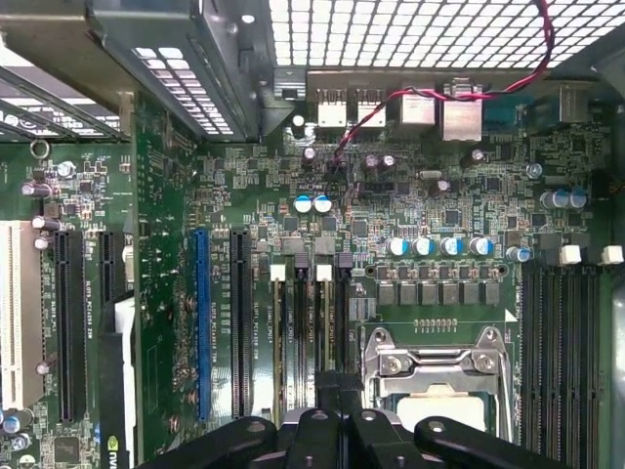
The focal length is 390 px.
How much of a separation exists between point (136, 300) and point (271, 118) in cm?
10.8

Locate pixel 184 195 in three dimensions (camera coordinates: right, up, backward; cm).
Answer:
(-5.2, 1.8, -16.0)

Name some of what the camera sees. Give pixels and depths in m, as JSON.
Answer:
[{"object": "processor socket", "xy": [438, 391], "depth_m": 0.188}]

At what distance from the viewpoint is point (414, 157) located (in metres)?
0.190

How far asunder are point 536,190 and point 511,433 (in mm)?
123

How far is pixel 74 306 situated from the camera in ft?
0.600

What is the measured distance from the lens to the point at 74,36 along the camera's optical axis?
8.5cm

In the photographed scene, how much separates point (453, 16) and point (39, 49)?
0.111m

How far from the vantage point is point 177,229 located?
0.150 meters

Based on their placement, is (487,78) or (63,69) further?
(487,78)

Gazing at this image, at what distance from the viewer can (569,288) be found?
0.622 feet

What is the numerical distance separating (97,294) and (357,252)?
0.423ft

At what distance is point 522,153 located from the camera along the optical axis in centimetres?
19.2

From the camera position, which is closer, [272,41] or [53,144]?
[272,41]

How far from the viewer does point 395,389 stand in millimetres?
186

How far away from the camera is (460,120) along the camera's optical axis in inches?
6.36

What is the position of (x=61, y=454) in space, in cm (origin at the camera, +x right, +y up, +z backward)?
(-12.2, -10.5, -18.7)

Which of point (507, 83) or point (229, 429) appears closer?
point (229, 429)
